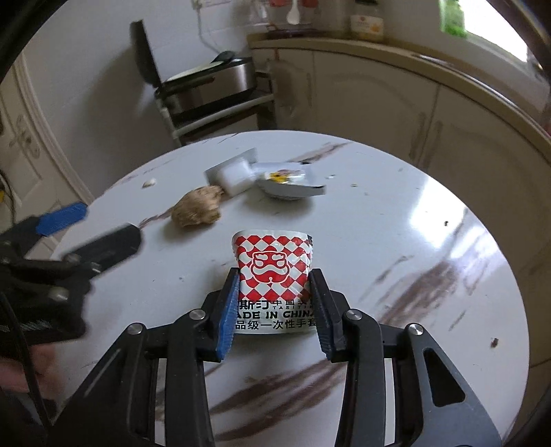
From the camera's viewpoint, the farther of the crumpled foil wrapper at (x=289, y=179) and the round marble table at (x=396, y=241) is the crumpled foil wrapper.
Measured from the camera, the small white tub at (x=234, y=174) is 7.7 inches away.
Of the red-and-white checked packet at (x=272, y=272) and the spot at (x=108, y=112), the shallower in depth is the red-and-white checked packet at (x=272, y=272).
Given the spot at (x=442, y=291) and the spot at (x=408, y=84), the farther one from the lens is the spot at (x=408, y=84).
